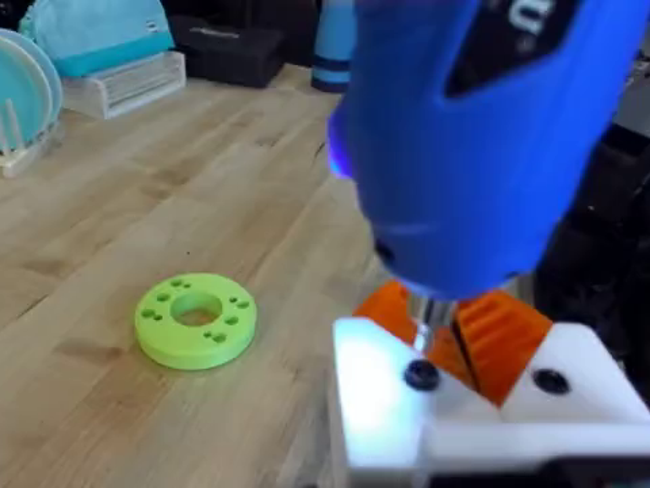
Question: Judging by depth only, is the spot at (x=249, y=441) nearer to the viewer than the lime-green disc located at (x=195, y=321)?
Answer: Yes

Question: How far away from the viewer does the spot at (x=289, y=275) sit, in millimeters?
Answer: 442mm

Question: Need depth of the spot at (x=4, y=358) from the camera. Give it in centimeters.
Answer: 33cm

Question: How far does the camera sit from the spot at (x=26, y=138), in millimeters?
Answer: 537mm

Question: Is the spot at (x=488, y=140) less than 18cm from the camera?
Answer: Yes

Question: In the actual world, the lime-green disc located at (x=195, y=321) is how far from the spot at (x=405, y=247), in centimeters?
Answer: 31cm

